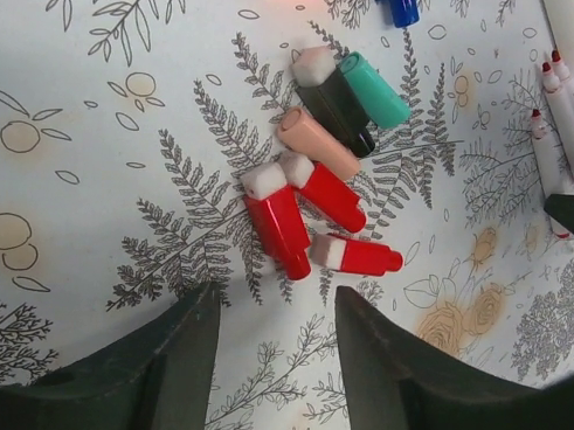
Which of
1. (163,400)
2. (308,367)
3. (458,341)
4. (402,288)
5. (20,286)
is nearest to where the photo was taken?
(163,400)

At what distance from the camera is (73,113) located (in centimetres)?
11.9

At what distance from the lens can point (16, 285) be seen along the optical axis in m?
0.118

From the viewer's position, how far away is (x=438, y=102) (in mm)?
196

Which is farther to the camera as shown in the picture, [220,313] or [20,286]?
[220,313]

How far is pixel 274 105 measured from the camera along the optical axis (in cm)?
15.2

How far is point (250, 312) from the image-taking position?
161 mm

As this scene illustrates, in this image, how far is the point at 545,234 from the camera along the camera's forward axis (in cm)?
26.9

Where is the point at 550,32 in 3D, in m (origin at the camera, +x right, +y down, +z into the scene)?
(0.131, -0.091, 0.233)

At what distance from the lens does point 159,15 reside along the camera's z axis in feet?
0.416

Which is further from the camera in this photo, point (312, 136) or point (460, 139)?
point (460, 139)

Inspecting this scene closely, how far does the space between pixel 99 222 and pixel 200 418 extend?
0.198 feet

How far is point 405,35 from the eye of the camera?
0.586 feet

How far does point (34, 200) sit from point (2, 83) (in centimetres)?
2.9

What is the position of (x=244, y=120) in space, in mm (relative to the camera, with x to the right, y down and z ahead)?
(-13, -30, 147)

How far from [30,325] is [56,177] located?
0.134 ft

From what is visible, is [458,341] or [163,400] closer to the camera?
[163,400]

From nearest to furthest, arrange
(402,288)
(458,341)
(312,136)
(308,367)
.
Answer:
(312,136)
(308,367)
(402,288)
(458,341)

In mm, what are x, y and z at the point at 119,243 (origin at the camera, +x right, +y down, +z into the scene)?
(-48, 8, 131)

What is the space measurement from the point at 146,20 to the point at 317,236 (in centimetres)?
8.9

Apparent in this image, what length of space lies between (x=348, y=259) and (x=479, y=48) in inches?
4.51

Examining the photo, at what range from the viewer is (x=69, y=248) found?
0.123 metres
